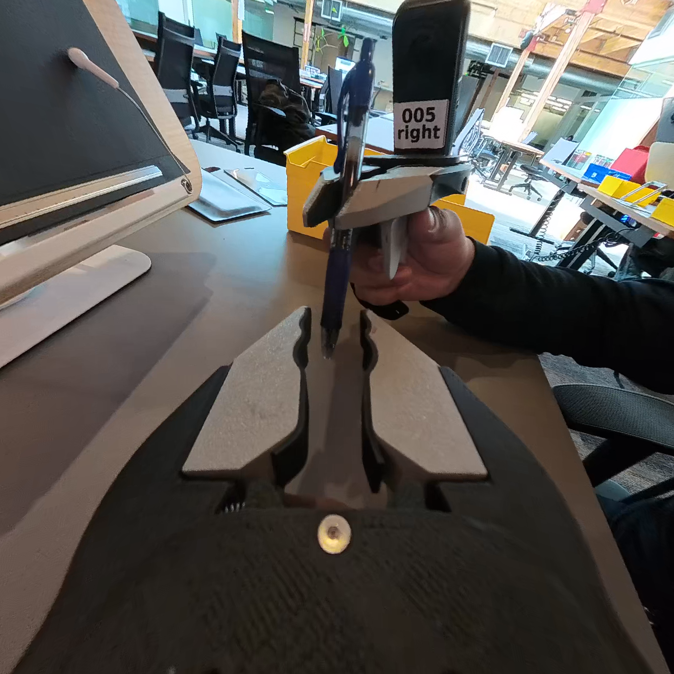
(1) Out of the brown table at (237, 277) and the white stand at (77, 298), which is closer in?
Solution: white stand
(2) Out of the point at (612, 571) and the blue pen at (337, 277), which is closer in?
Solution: blue pen at (337, 277)
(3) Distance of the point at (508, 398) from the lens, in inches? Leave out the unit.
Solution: 11
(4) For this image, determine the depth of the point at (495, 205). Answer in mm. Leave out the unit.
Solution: 4329
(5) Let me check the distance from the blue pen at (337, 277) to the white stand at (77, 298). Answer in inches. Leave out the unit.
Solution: 10
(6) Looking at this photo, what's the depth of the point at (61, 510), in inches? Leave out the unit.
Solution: 6
